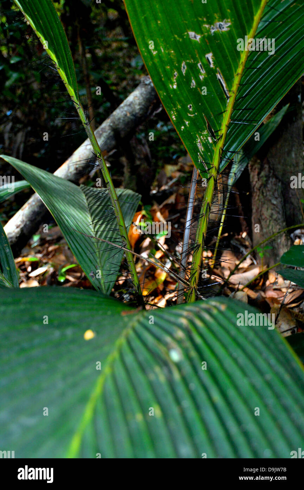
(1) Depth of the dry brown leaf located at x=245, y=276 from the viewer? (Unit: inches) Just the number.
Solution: 50.9
